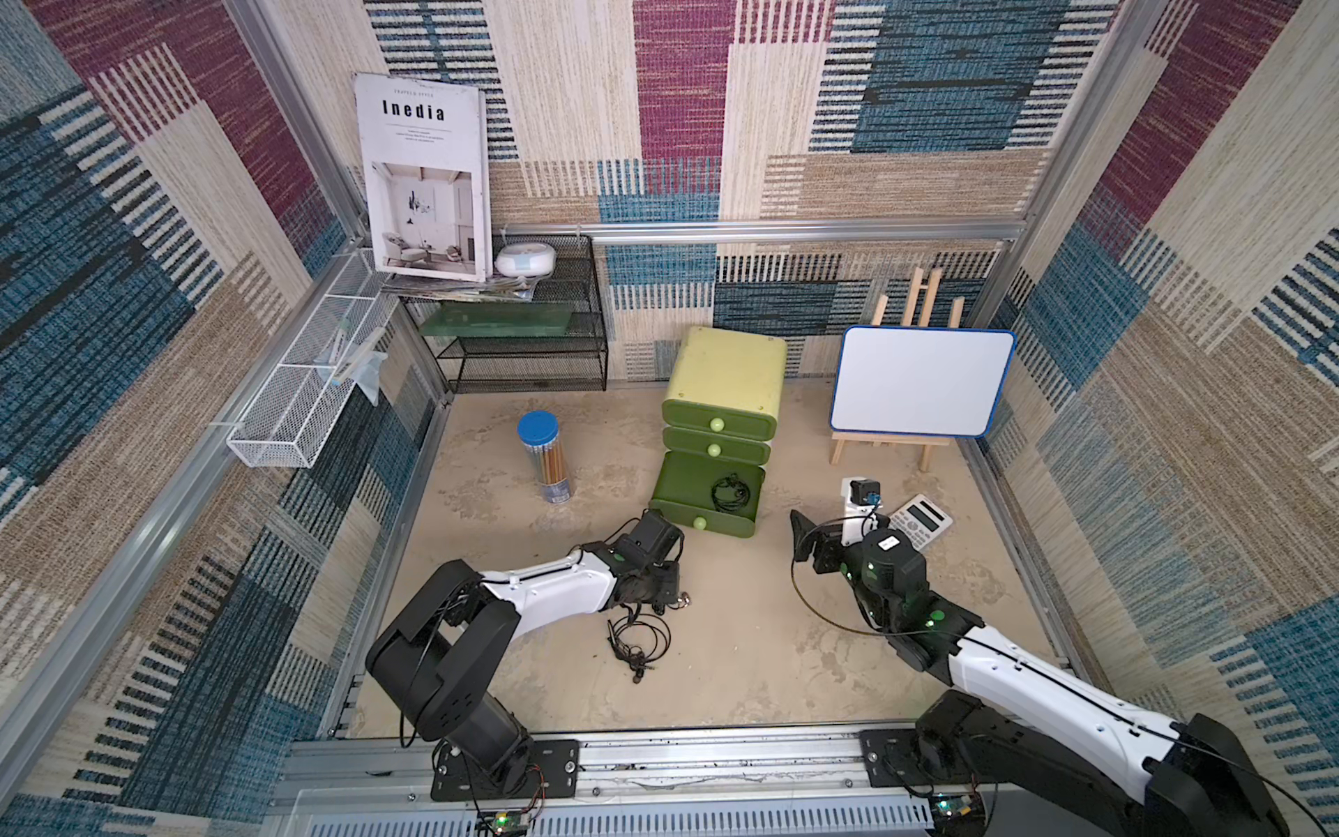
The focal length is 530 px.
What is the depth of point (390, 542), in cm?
103.9
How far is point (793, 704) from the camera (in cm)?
80.6
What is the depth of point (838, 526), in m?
0.748
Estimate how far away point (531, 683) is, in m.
0.833
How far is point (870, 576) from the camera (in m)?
0.630
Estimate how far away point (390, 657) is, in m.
0.463
